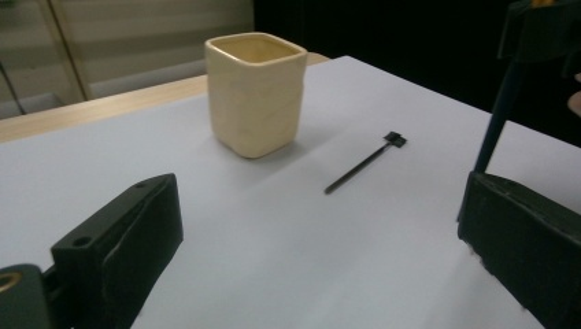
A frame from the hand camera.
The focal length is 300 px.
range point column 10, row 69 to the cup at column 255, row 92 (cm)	130.4
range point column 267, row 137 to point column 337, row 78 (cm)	27.5
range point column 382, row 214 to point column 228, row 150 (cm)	18.0
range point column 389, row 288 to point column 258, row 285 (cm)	10.0
